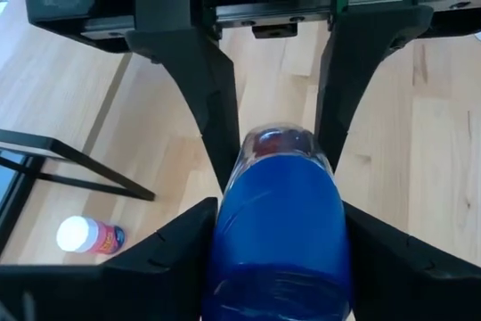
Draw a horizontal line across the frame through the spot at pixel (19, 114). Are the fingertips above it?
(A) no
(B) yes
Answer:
A
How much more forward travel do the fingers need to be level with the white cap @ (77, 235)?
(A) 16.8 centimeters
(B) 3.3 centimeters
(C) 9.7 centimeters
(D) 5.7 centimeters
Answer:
A
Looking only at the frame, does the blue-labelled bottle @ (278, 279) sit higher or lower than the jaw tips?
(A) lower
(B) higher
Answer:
A
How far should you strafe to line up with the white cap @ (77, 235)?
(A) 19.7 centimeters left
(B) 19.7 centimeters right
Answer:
A
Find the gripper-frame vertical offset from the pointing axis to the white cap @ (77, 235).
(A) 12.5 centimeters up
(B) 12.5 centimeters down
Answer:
B
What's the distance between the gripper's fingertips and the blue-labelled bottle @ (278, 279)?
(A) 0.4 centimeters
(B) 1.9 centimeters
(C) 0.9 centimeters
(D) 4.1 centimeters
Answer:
D
